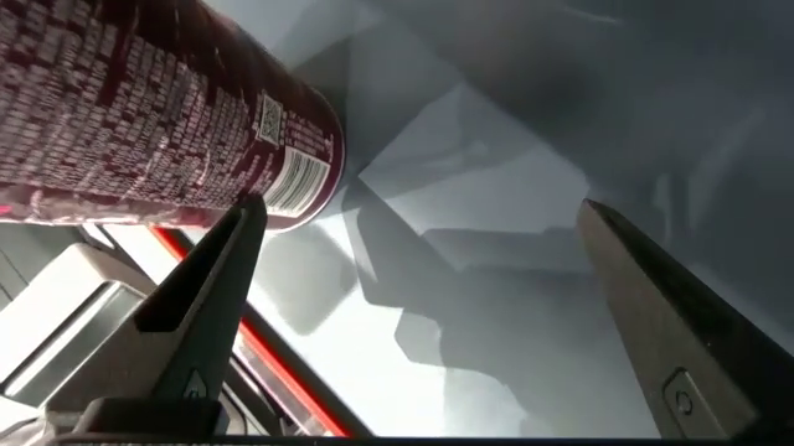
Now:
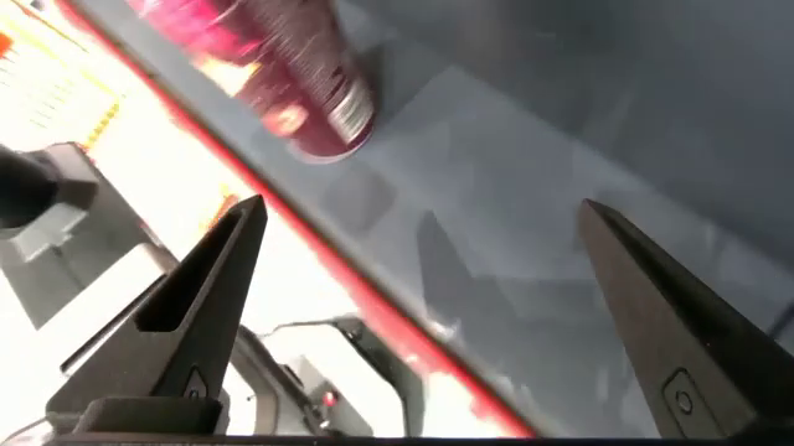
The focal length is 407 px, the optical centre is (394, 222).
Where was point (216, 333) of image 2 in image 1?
on the gripper
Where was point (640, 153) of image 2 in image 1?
[743, 259]
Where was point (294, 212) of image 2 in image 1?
hidden
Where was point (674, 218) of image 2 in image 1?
hidden
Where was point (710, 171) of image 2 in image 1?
out of view
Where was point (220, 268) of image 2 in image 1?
on the gripper
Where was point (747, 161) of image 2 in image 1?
out of view
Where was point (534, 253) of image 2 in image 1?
[554, 399]
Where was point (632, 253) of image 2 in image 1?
on the gripper
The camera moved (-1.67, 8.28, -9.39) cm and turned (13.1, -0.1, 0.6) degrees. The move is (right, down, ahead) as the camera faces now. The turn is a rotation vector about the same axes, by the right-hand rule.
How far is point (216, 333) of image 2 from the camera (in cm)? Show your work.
In image 1: it moves with the camera, so can't triangulate
Estimated depth ~ 8.6 cm
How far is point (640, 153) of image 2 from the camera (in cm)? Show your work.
In image 1: (743, 259)
Lens distortion: small
With the camera's turn undone = (743, 259) rotated by (-13.1, 0.1, -0.6) degrees = (762, 353)
Disparity in y = 353 - 153 = 200 px
Pixels from centre = 353 - 222 = 131 px
Depth = (focal length * move down - pixels from centre * move ahead) / disparity = (407 * 8.28 - 131 * (-9.39)) / 200 = (3369.96 - (-1230.09)) / 200 = 4600.05 / 200 = 23.0 cm
